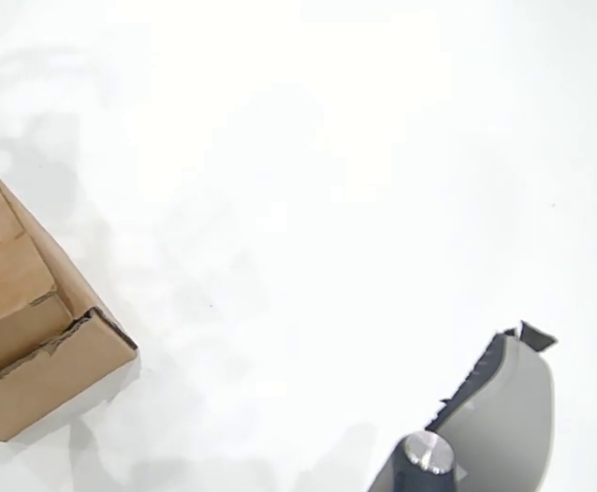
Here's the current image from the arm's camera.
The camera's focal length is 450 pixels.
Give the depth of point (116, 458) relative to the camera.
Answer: 190 millimeters
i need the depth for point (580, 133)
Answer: 296 millimeters
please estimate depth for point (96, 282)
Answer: 221 millimeters
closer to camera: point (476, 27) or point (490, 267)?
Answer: Point (490, 267)
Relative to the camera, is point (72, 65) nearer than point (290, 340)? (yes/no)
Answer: No
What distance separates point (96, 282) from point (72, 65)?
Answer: 143 millimeters
